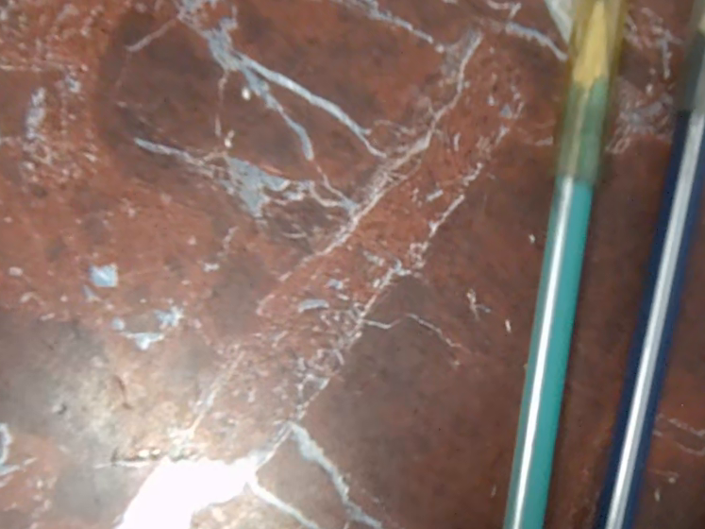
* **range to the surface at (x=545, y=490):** 0.110 metres
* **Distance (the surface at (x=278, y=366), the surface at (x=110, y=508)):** 0.037 metres
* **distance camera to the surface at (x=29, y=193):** 0.129 metres
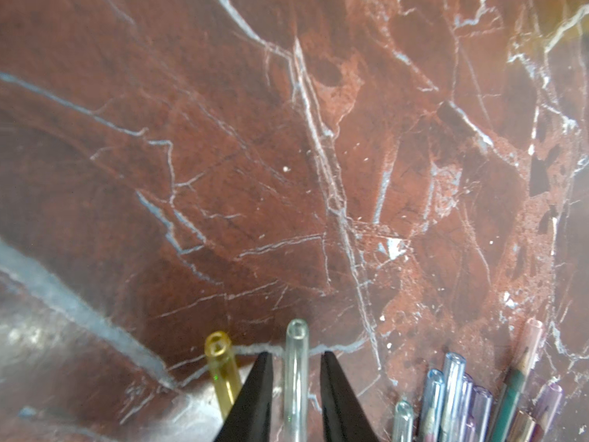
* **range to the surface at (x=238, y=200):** 0.091 metres
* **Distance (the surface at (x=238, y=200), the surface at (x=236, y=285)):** 0.029 metres
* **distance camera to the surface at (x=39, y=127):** 0.067 metres
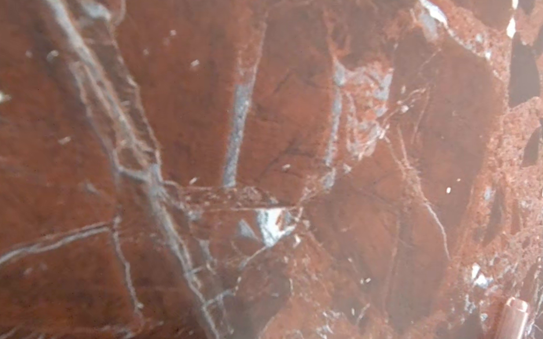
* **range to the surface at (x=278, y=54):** 0.095 metres
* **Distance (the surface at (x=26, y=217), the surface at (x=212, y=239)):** 0.039 metres
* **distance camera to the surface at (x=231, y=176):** 0.092 metres
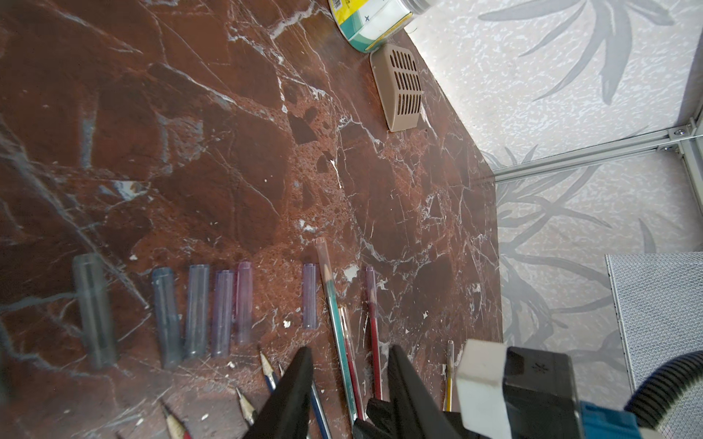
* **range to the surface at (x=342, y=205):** 0.240 metres
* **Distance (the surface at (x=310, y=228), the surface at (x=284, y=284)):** 0.049 metres
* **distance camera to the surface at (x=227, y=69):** 0.172 metres
